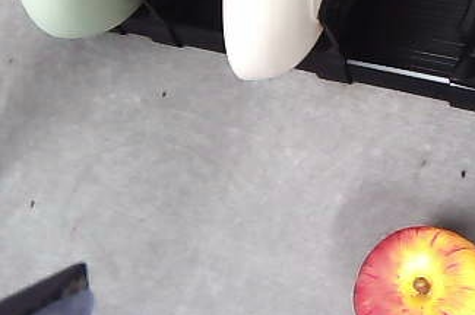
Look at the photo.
Query: My fingers need to get to the apple. Left or right, up or down, forward or back, by how much each (centimetres)? Count right and down and forward as positive.
Result: 4.9, 10.2, 14.7
